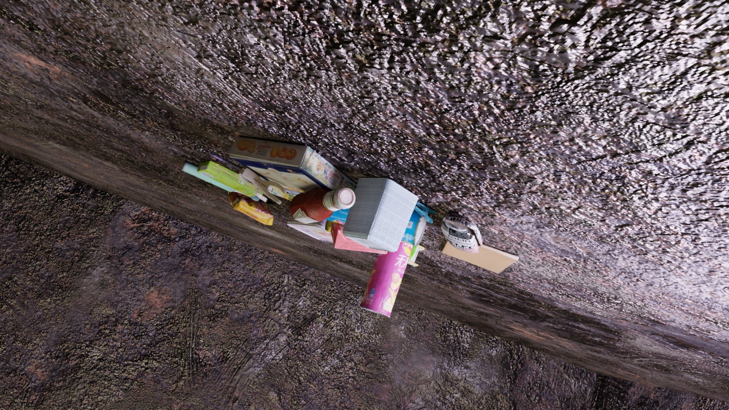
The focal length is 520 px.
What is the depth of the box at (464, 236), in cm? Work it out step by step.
Edge pixels: (443, 234), (481, 234)
Physical span parallel to the image plane ≈ 7.3 cm
Span in the image = 481 − 443 = 38 px
Depth = focal length × physical span / span in the image = 520 × 7.3 / 38 = 99.9 cm
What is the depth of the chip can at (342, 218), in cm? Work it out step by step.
Edge pixels: (334, 211), (424, 230)
Physical span parallel to the image plane ≈ 18.6 cm
Span in the image = √((424 − 334)² + (230 − 211)²) = 92 px
Depth = focal length × physical span / span in the image = 520 × 18.6 / 92 = 105.1 cm
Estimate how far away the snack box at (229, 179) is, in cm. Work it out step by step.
Edge pixels: (200, 163), (254, 190)
Physical span parallel to the image plane ≈ 15.4 cm
Span in the image = √((254 − 200)² + (190 − 163)²) = 60 px
Depth = focal length × physical span / span in the image = 520 × 15.4 / 60 = 133.5 cm
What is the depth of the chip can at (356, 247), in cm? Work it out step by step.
Edge pixels: (330, 222), (380, 254)
Physical span parallel to the image plane ≈ 14.2 cm
Span in the image = √((380 − 330)² + (254 − 222)²) = 59 px
Depth = focal length × physical span / span in the image = 520 × 14.2 / 59 = 125.2 cm
